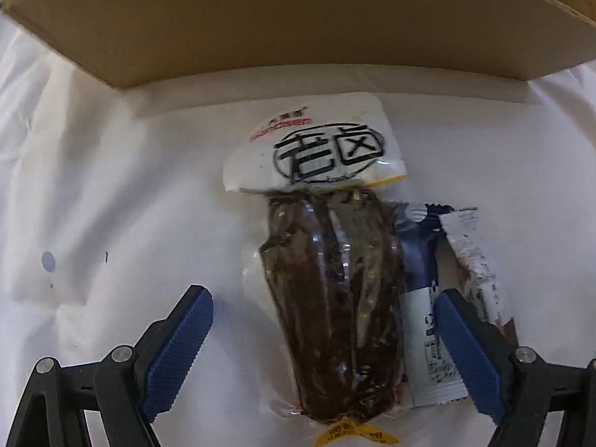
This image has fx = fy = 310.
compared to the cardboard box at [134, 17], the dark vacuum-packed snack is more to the right in this shot.
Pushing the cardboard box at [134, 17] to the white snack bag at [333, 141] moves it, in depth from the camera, farther
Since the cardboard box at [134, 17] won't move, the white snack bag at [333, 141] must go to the left in the image to meet it.
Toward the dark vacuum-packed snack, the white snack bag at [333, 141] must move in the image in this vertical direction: down.
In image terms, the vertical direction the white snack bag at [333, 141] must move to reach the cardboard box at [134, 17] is up.
